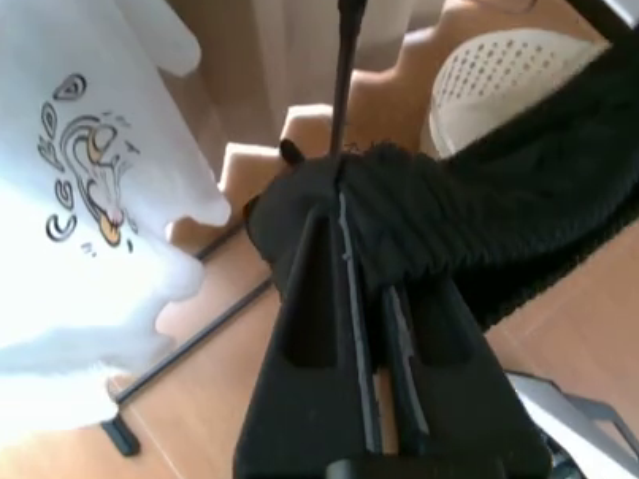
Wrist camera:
In this image, which is closer: the point at (45, 45) or the point at (321, 18)? Tell me briefly. The nearer one is the point at (45, 45).
Range to the point at (102, 8)? [meters] Tell me briefly. Somewhere near 0.496m.
If I'm looking through this camera, how far away is the point at (121, 181)? [meters] Tell me briefly. Roughly 0.727m from the viewpoint.
